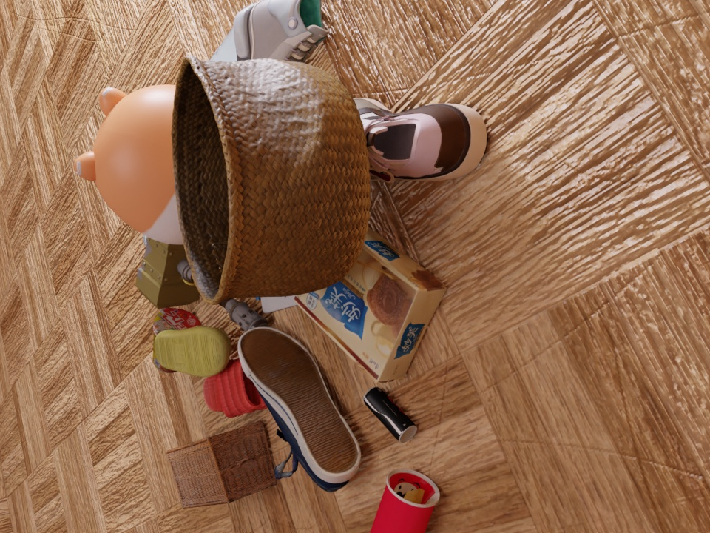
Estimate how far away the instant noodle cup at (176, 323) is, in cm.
137.8
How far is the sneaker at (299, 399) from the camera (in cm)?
106.9
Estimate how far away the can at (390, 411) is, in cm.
92.6
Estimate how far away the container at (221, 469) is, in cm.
122.1
